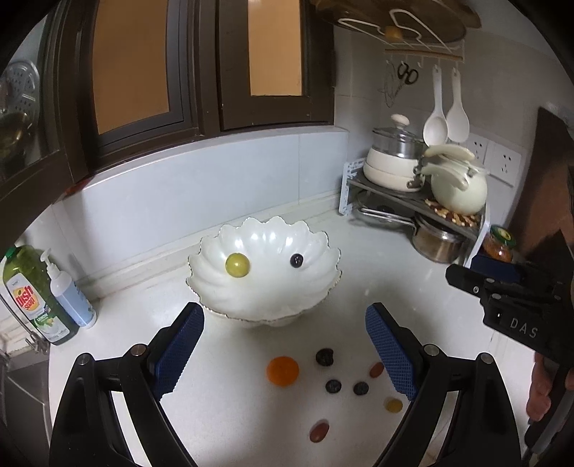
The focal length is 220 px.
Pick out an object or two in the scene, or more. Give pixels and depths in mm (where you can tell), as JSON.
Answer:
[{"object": "white table", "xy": [412, 273], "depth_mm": 444}, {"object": "white pump bottle", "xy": [69, 291]}, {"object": "green dish soap bottle", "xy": [35, 298]}, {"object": "orange citrus fruit", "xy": [282, 370], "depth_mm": 261}, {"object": "white scalloped bowl", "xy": [263, 287], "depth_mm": 419}]

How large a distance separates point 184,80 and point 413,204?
627 millimetres

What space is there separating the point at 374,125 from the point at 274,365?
0.72 metres

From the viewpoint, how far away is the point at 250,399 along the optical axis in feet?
0.82

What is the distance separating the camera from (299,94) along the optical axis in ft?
1.71

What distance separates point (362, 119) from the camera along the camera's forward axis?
1.873 feet

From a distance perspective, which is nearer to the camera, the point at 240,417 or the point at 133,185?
the point at 240,417

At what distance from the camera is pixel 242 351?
1.033 feet

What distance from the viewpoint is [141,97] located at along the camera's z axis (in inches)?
14.11

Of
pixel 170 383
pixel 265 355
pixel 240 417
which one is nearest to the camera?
pixel 170 383

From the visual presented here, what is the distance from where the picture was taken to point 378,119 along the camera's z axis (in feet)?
1.97

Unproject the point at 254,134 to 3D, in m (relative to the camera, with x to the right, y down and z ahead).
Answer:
(-0.071, -0.255, 0.467)

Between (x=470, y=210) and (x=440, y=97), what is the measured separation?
280 millimetres

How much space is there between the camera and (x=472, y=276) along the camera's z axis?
0.403 feet

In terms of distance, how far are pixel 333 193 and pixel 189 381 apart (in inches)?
24.25

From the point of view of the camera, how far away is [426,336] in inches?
12.24

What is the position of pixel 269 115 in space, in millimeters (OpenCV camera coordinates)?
(-39, -326, 491)

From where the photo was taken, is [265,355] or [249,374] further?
[265,355]
